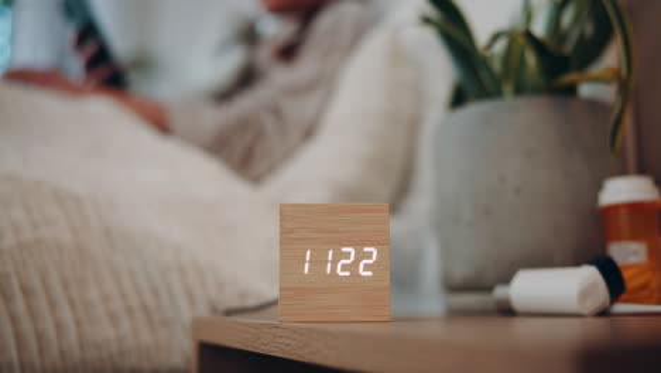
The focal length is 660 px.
What's the actual width across the white ceramic planter?
Answer: 6.9 in
Am I right that the wooden block clock body is wider than 1.3 in? Reply YES or NO.
Answer: YES
Who's farther from the camera here, the wooden block clock body or the white ceramic planter?
Answer: the white ceramic planter
